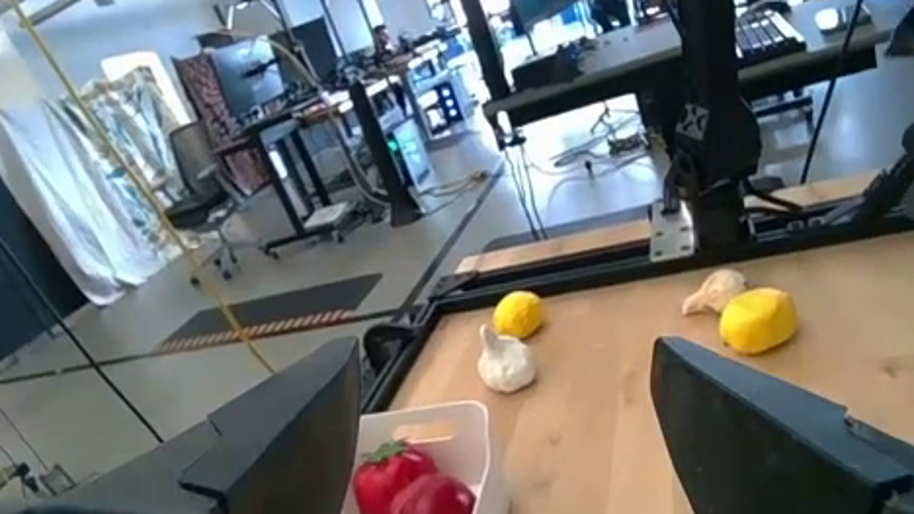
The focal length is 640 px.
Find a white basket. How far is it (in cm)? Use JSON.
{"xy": [442, 428], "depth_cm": 51.1}
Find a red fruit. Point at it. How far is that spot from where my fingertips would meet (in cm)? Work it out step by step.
Where the fingertips would meet: pixel (516, 372), depth ≈ 11.0 cm
Red fruit: pixel (399, 462), depth ≈ 48.9 cm
Ahead = object depth - fingertip depth = 48.9 - 11.0 = 37.9 cm
Right of the fingertips ≈ -5.6 cm
Down from the fingertips ≈ 13.6 cm
Total distance = sqrt(ahead^2 + right^2 + down^2) = sqrt(37.9^2 + (-5.6)^2 + 13.6^2) = 40.7 cm
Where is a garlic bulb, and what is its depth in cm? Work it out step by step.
Location: (506, 360)
Edges: (507, 337), (507, 391)
Size in pixels = 391 - 337 = 54 px
Real size ≈ 5.4 cm
Depth = focal length * real size / size in pixels = 640 * 5.4 / 54 = 64.0 cm
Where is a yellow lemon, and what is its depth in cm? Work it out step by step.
Location: (758, 315)
Edges: (723, 335), (793, 305)
Size in pixels = sqrt((793 - 723)^2 + (335 - 305)^2) = 76 px
Real size ≈ 6.3 cm
Depth = focal length * real size / size in pixels = 640 * 6.3 / 76 = 53.1 cm
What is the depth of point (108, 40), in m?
5.117
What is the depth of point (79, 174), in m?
5.293
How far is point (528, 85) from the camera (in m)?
1.373
